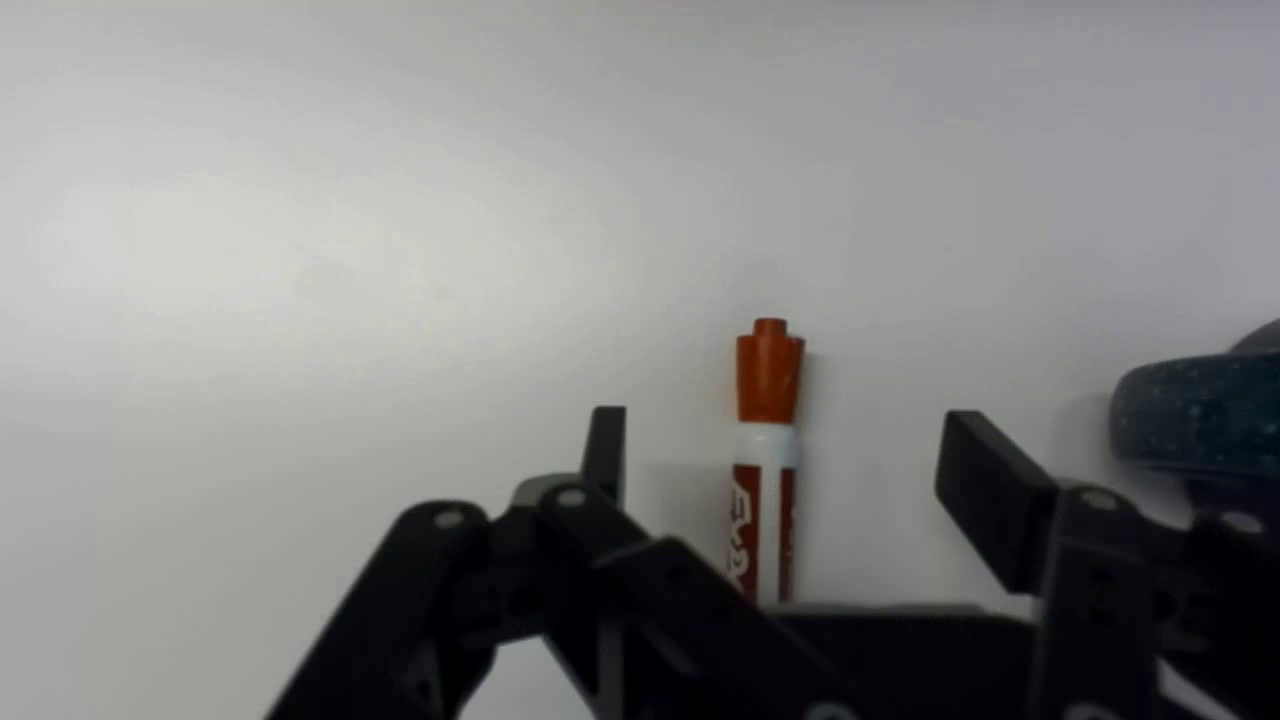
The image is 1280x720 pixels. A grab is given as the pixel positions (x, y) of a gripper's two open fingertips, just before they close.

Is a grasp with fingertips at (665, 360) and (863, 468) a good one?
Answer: Yes

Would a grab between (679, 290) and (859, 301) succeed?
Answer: No

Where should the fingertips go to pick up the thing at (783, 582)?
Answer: [[690, 443], [832, 456]]

